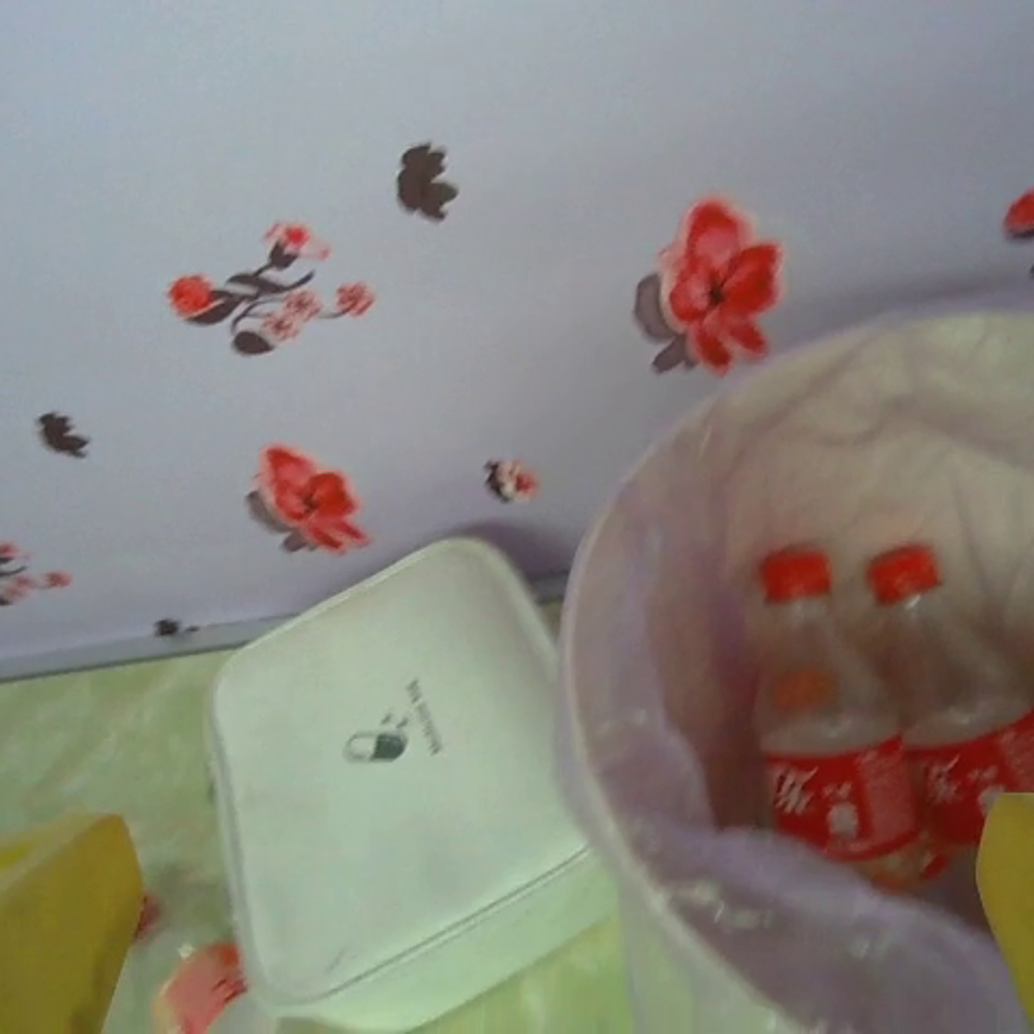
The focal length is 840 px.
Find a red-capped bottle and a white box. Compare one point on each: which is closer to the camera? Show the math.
Red-capped bottle: at (839, 787), depth ≈ 35.4 cm
White box: at (408, 856), depth ≈ 45.8 cm
Compare the depths: 35.4 < 45.8
Answer: red-capped bottle
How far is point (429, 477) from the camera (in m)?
0.612
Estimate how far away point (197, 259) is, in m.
0.483
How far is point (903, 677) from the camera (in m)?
0.394
